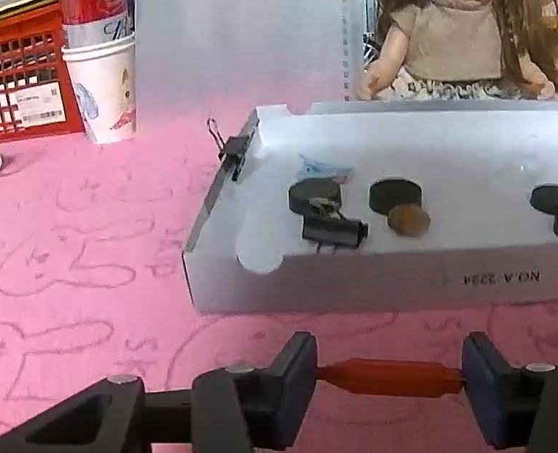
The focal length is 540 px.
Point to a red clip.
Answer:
[390,378]

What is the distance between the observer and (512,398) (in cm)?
9.5

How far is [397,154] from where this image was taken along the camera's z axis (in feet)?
1.334

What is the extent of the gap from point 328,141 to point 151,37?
21.4 cm

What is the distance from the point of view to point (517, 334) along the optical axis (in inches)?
8.91

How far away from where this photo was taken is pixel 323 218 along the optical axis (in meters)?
0.302

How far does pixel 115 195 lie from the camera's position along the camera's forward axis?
405mm

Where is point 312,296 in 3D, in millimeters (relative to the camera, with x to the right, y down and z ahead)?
(15, 33, 252)

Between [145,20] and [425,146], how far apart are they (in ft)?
0.983

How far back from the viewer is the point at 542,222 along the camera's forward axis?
0.306 metres

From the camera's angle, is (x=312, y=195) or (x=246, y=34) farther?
(x=246, y=34)

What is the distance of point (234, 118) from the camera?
1.658ft

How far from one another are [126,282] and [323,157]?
18.9cm

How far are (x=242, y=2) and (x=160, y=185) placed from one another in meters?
0.203

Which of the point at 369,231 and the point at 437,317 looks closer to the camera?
the point at 437,317

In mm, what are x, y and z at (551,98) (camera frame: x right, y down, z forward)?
(254, -123, 453)

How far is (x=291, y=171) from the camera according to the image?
1.303 feet

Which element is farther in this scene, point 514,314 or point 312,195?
point 312,195
